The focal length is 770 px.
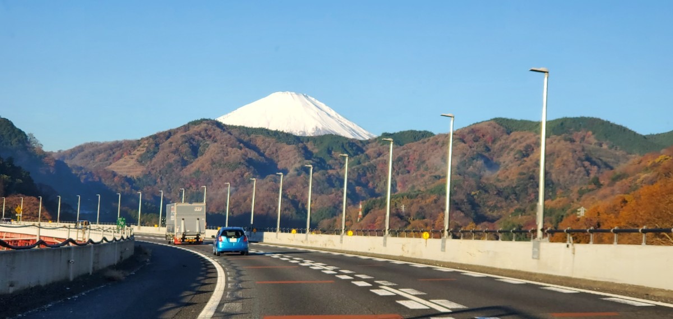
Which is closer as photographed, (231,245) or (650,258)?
(650,258)

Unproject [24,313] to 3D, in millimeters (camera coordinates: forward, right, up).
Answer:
(12703, -5167, -2553)

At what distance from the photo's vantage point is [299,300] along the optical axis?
14961 mm

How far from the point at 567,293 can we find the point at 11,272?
11057mm

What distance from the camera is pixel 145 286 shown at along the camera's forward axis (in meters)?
19.2

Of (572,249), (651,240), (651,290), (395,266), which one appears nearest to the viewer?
(651,290)

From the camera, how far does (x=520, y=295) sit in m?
15.6

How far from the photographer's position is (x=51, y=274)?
1734 cm

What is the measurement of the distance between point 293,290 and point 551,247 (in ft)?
27.5

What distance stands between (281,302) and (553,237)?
68515 mm

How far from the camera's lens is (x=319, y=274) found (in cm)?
2289

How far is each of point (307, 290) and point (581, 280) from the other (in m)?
7.10

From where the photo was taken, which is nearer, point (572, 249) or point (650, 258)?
point (650, 258)

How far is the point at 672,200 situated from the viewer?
2749 inches

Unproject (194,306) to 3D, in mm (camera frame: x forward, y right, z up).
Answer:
(13828, -2556, -2648)

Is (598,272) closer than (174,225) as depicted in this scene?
Yes

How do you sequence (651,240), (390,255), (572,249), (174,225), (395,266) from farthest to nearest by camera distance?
(174,225), (651,240), (390,255), (395,266), (572,249)

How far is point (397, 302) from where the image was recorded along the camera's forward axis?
46.0ft

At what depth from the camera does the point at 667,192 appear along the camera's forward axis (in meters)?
73.9

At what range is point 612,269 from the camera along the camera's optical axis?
18141mm

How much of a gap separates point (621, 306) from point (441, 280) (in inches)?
272

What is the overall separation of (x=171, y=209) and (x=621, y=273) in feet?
183

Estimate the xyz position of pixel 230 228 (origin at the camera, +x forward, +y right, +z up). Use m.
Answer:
(40.84, -5.67, -3.66)
